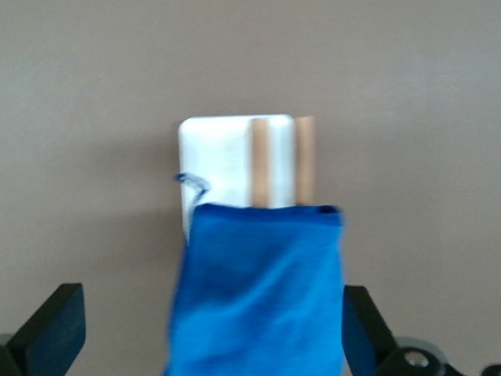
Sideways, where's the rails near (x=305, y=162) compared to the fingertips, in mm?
About 75 millimetres right.

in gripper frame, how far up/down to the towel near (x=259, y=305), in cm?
The gripper should go 4.3 centimetres down.

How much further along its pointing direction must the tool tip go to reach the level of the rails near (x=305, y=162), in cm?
27.8 centimetres forward.

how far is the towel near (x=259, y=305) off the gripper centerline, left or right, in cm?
Estimate: 2.1 centimetres right.

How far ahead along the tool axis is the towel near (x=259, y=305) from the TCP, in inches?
3.9 inches forward.

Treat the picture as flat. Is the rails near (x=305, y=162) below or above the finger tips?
In the picture, the rails near (x=305, y=162) is above the finger tips.

